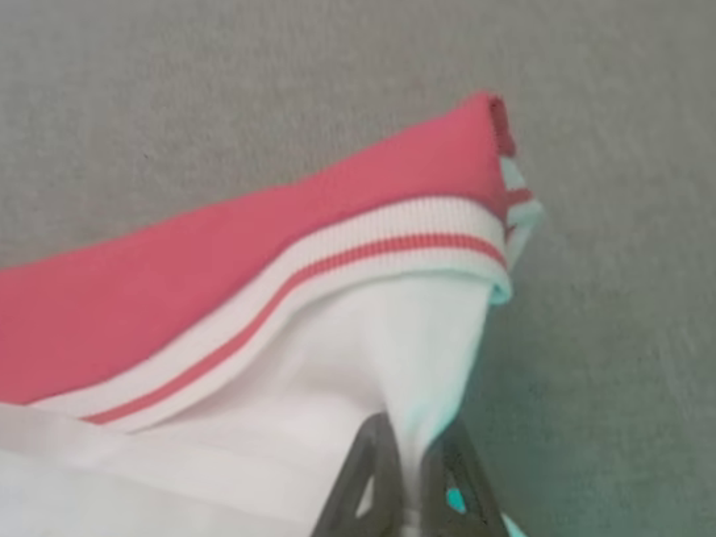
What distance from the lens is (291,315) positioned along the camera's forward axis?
0.12 metres

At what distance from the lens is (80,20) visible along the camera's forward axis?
27.8 cm

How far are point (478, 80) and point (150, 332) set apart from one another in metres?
0.13

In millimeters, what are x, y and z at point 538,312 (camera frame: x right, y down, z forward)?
(50, 12, 175)

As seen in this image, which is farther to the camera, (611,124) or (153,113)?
(153,113)

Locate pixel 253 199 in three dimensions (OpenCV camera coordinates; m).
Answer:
(-0.032, -0.020, 0.206)

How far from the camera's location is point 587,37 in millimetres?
233

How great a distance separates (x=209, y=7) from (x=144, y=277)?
12.8 centimetres

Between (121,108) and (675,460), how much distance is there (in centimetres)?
21.0

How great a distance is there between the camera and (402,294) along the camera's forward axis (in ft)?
0.37

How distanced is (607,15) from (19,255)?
0.697 ft

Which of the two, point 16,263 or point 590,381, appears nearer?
point 590,381

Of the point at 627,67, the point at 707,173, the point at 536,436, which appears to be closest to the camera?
the point at 536,436

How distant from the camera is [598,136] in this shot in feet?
0.68

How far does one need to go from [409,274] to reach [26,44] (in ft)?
0.75

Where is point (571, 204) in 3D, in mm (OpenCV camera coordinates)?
(63, -19, 193)

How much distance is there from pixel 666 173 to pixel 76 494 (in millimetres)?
178

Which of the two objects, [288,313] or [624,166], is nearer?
[288,313]

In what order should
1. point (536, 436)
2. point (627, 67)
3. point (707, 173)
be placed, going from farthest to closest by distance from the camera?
point (627, 67), point (707, 173), point (536, 436)

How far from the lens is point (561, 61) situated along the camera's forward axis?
0.747ft

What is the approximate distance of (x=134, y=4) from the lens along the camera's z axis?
11.01 inches

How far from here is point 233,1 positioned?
270 mm

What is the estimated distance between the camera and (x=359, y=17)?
10.01 inches
